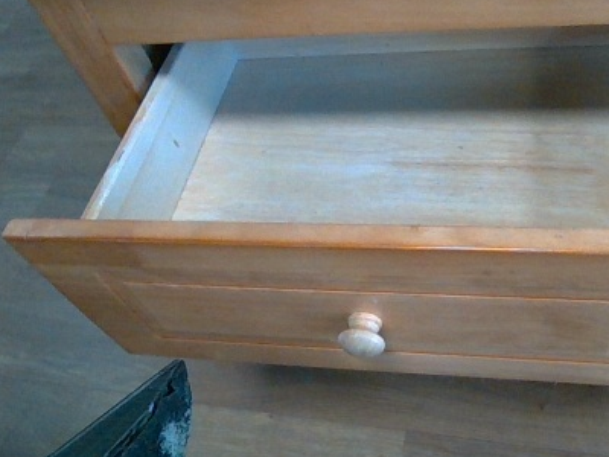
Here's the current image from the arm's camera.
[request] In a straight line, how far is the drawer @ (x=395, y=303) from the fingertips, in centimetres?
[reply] 21.8
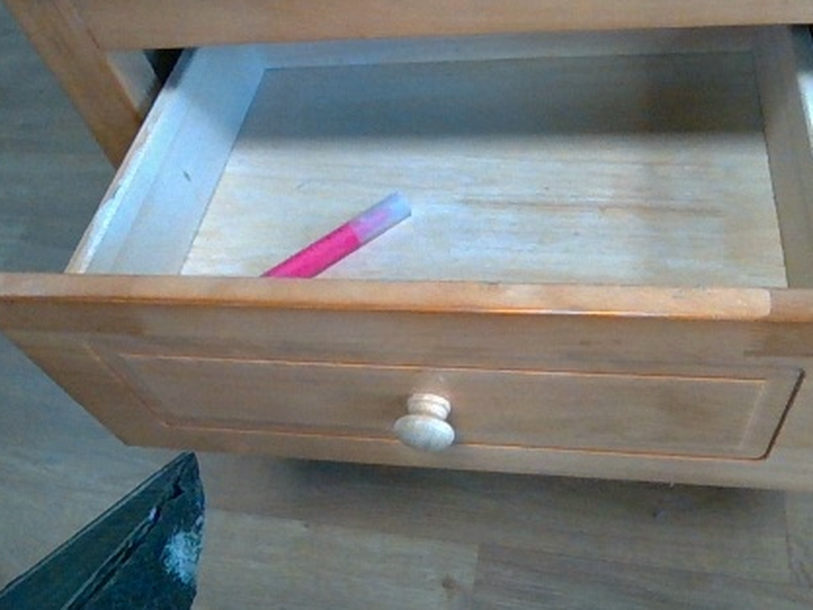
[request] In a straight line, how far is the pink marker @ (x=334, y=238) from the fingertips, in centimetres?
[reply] 34.6
